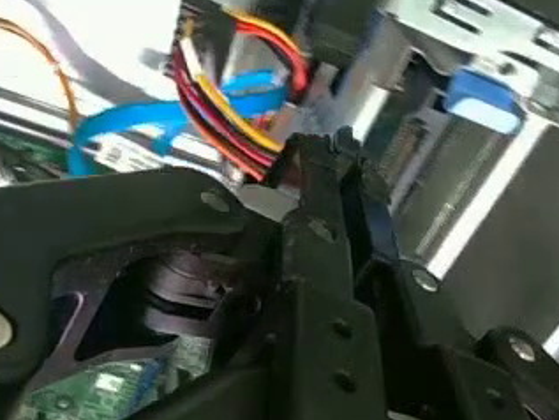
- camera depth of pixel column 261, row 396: 0.082 m
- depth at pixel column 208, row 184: 0.115 m
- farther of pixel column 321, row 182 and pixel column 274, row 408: pixel column 321, row 182
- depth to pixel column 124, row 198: 0.101 m
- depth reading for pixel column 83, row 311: 0.096 m
